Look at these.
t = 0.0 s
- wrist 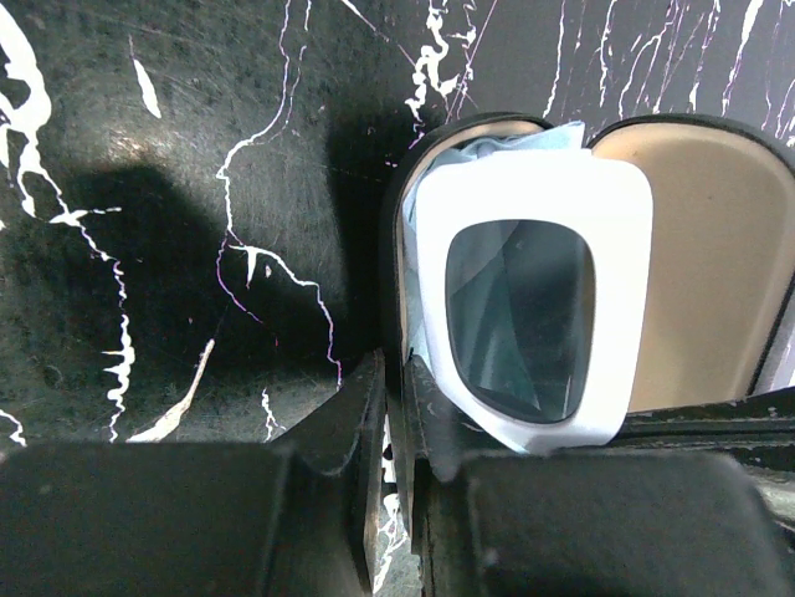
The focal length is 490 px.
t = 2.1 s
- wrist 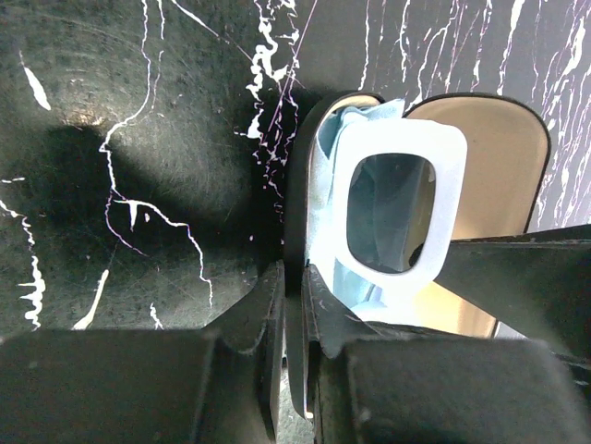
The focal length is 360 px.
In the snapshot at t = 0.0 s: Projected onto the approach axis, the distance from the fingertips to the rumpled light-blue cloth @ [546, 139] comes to 1.1 in.
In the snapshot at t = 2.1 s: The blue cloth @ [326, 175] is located 1.8 in from the end effector's fingertips.
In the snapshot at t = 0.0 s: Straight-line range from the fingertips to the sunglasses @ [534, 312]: 2.1 in.
